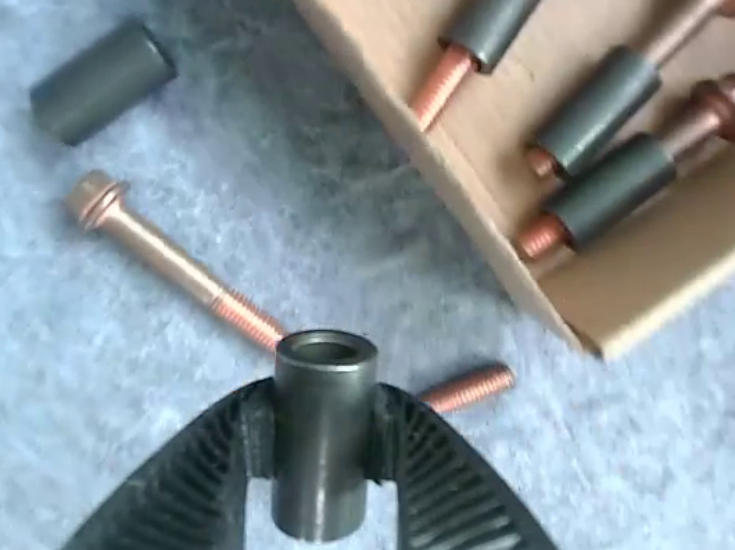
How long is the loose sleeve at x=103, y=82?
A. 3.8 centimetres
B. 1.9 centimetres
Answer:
A
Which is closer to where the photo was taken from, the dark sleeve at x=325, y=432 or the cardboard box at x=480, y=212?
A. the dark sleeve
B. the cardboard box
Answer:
A
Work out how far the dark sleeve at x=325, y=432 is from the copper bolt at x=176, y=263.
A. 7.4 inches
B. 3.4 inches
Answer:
B
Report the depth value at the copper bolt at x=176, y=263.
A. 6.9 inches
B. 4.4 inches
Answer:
A
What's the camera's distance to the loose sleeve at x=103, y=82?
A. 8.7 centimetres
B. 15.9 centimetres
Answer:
B
